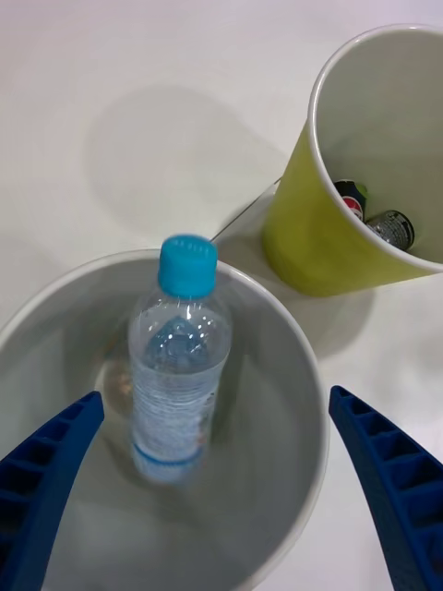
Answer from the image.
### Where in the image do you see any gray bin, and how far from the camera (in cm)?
column 278, row 499, 24 cm

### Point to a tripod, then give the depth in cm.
Can't see any tripod.

